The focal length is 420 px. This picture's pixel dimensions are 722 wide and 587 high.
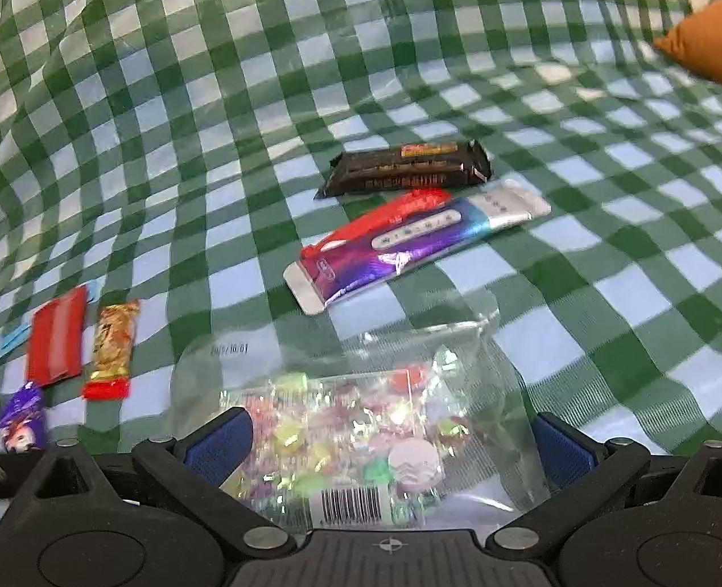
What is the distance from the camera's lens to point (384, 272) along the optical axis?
0.218 meters

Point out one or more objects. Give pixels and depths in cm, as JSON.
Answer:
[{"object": "red wrapper", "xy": [407, 206], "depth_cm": 26.5}, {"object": "black bar", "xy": [407, 167], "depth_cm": 28.2}]

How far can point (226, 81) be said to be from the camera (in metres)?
0.387

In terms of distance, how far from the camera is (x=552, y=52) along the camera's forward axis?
1.420 ft

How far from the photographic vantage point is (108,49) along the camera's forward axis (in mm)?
339

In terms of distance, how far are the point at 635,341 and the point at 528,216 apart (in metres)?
0.106

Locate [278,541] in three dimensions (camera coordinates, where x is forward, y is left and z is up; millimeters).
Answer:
(55, 13, -37)

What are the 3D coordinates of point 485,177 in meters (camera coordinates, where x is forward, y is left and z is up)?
(0.270, -0.082, 0.078)

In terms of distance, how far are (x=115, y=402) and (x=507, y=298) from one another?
208mm

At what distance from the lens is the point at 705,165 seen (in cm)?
25.5

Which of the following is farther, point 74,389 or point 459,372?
point 74,389

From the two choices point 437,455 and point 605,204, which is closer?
point 437,455

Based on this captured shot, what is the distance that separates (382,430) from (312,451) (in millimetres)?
28

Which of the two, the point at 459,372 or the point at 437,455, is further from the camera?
the point at 459,372

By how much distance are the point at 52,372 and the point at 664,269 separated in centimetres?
36.4

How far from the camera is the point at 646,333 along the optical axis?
0.162 meters

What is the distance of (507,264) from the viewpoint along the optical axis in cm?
21.2

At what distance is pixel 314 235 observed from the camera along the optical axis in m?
0.260
